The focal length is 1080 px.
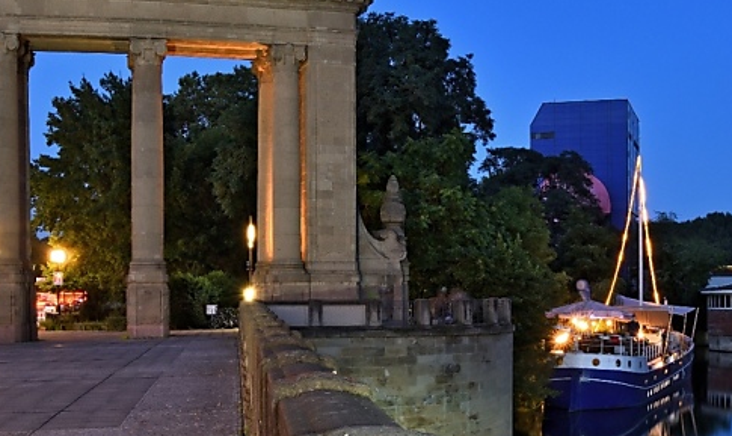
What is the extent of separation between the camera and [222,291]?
53737mm

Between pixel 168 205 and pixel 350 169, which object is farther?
pixel 168 205

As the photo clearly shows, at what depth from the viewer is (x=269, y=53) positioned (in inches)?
1500

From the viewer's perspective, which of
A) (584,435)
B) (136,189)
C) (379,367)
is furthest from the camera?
(584,435)

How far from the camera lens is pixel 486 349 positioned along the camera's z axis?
33.8 meters

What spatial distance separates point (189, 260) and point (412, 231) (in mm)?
13913

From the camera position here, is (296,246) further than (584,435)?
No

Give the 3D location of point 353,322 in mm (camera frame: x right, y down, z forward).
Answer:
(-343, 3022, 31706)

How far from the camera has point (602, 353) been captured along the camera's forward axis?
160 ft

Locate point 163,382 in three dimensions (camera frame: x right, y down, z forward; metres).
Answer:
(-3.62, 2.94, 19.64)

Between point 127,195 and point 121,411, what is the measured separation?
118 feet

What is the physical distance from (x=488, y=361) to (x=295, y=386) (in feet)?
92.3

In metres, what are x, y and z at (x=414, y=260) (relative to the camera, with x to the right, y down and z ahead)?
(1.93, 1.66, 42.96)

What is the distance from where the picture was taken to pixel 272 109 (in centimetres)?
3847

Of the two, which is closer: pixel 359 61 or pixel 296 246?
pixel 296 246

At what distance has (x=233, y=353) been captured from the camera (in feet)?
88.0

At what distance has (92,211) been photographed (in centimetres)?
5142

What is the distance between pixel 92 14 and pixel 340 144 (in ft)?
31.5

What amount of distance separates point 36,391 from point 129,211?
33.0 meters

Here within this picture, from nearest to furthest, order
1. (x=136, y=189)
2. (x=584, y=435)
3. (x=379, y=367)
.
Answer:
1. (x=379, y=367)
2. (x=136, y=189)
3. (x=584, y=435)

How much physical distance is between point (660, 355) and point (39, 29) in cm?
3513

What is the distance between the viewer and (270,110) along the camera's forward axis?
38.9 m

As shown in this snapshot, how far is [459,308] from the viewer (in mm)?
32942
